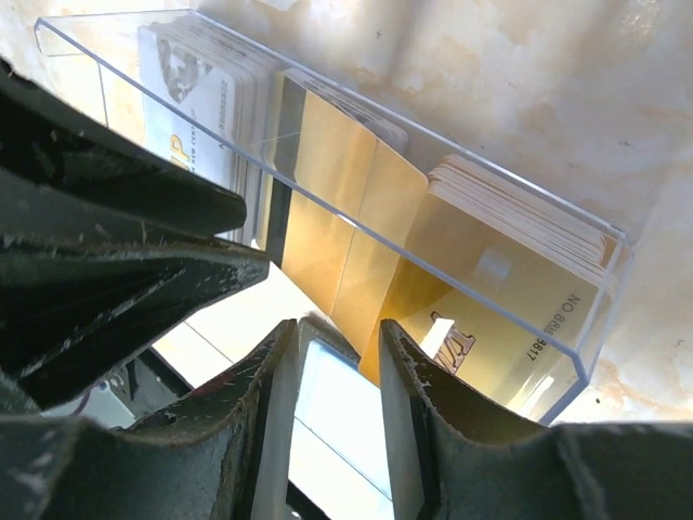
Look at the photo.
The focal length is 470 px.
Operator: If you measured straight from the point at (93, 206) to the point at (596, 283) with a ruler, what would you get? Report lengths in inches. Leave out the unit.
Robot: 4.8
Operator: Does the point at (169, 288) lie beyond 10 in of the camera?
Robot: no
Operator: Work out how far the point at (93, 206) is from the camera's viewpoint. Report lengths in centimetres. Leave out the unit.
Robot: 11.1
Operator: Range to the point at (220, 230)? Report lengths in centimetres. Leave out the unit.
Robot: 17.2
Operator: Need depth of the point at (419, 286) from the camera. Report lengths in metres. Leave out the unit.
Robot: 0.146
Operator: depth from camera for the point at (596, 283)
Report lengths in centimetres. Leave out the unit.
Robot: 11.2
